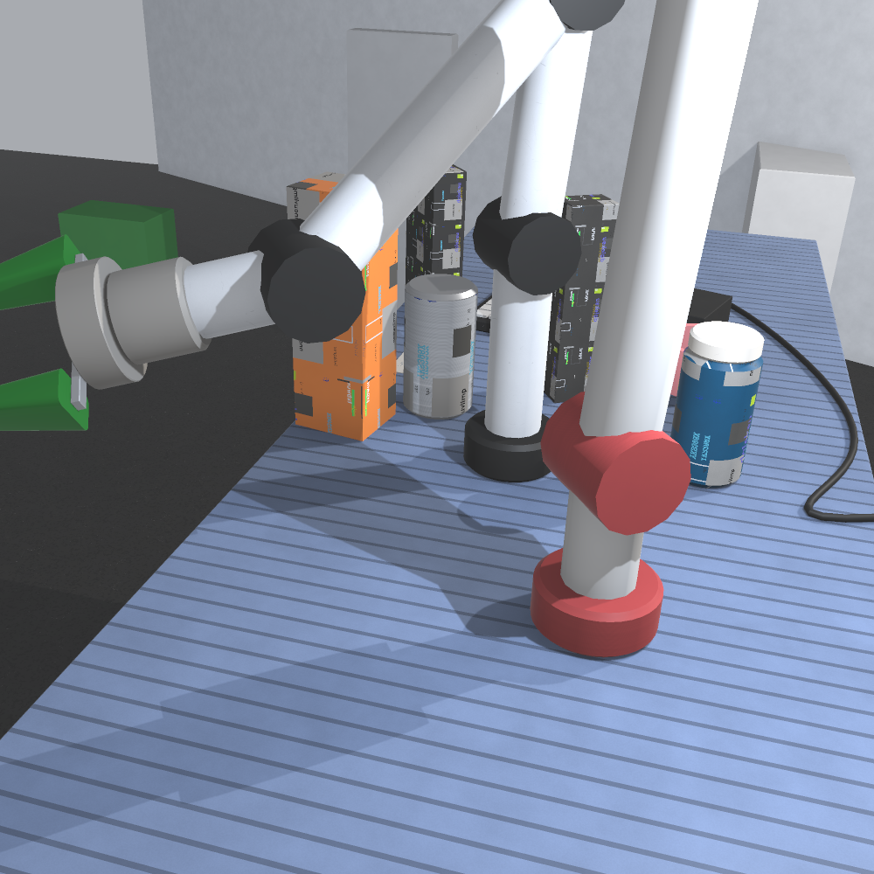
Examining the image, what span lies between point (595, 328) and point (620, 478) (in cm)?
39.4

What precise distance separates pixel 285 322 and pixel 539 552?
26.2 centimetres

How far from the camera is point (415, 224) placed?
3.717ft

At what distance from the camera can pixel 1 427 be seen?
61.9 centimetres

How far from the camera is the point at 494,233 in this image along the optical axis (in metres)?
0.750

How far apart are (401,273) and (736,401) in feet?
8.105

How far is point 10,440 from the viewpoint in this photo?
9.184 ft

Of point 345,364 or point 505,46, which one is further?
point 345,364

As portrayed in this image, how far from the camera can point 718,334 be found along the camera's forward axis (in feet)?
2.575

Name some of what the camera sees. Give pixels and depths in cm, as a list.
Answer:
- jar (717, 400): 78.2 cm

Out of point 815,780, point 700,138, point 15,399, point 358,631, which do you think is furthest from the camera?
point 358,631

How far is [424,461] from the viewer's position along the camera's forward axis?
0.849 meters

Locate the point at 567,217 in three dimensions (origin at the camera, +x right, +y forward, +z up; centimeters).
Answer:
(11.7, 88.5, 19.6)

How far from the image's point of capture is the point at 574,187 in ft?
13.190

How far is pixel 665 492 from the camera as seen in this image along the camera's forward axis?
1.921 feet

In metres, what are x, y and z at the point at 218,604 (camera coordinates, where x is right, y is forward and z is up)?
(-0.147, 0.664, -0.112)

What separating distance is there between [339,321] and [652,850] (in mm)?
347

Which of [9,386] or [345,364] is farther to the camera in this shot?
[345,364]
